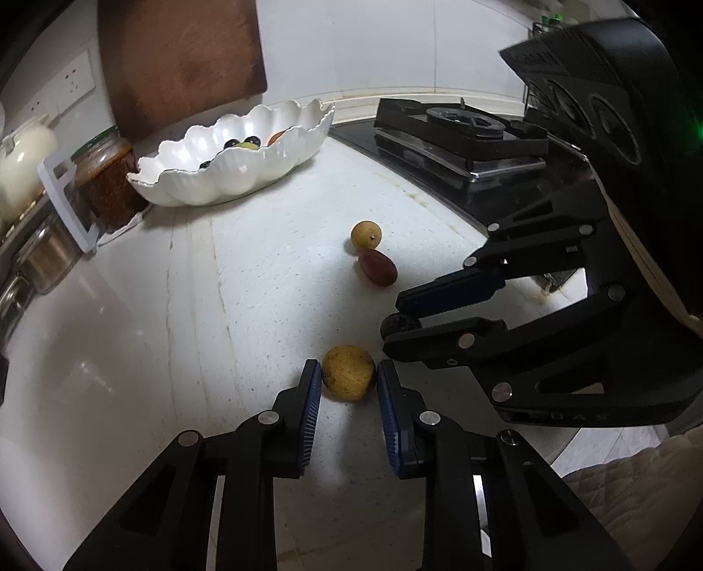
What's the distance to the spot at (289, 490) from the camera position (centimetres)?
roughly 10.1 centimetres
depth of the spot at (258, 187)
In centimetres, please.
roughly 26.3 centimetres
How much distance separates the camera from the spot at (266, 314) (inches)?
roughly 6.6 inches
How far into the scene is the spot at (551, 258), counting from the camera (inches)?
roughly 3.8 inches
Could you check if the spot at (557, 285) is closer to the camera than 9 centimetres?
nope
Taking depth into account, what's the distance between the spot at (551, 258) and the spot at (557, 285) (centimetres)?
roughly 8.6 centimetres
